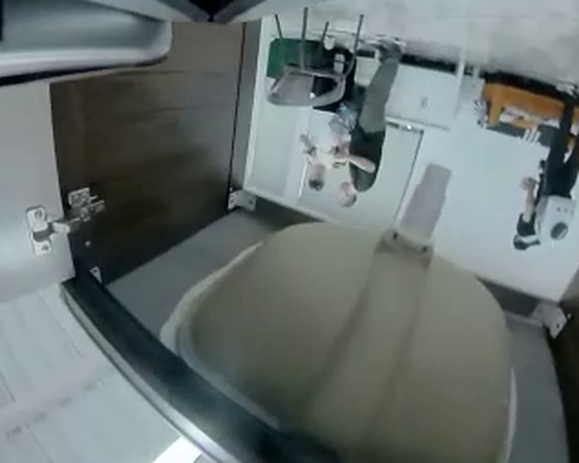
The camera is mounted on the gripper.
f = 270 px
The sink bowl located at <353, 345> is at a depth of 29.8cm.
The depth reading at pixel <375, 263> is 35.7cm.
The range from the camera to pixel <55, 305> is 234.3cm.
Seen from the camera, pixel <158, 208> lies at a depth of 44.0cm.
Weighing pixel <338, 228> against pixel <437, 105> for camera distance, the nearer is pixel <338, 228>.
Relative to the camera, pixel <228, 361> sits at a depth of 32.6cm.
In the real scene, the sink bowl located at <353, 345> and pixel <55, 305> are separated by 329.2cm, point to point.
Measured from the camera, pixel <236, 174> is 62.6cm away.
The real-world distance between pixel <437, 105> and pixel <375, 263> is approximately 320.1cm.
